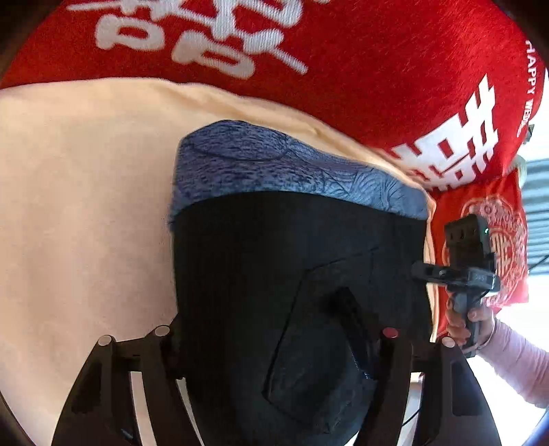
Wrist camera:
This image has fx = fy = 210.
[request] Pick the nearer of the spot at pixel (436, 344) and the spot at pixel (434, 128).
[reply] the spot at pixel (436, 344)
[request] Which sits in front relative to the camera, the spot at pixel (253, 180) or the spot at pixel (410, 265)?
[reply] the spot at pixel (253, 180)
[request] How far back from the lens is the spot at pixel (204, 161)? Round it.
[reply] about 8 cm
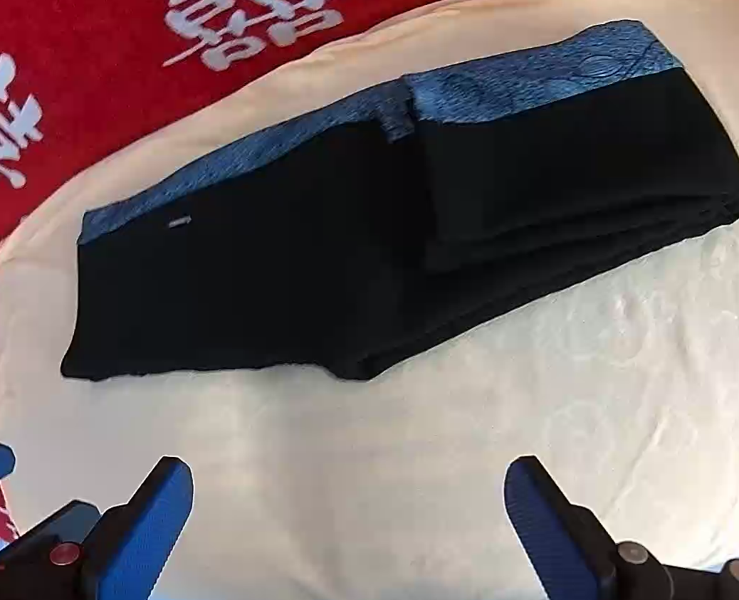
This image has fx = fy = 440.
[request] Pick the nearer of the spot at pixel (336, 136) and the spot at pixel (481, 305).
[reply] the spot at pixel (481, 305)
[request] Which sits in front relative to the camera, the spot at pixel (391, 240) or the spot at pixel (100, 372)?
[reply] the spot at pixel (391, 240)
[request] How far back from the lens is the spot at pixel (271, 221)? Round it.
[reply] about 34 cm
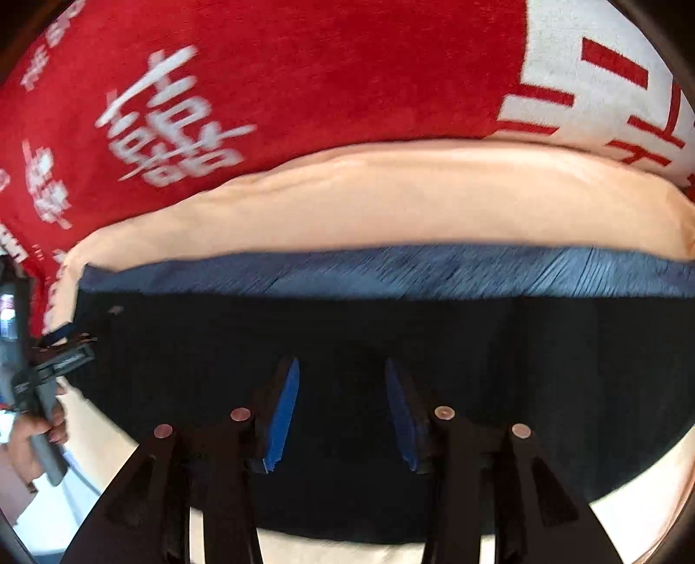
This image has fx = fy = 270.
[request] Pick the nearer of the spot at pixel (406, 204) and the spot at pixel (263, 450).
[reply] the spot at pixel (263, 450)
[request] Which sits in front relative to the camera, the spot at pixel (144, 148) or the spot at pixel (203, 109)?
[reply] the spot at pixel (203, 109)
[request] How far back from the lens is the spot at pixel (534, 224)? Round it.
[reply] about 15 cm
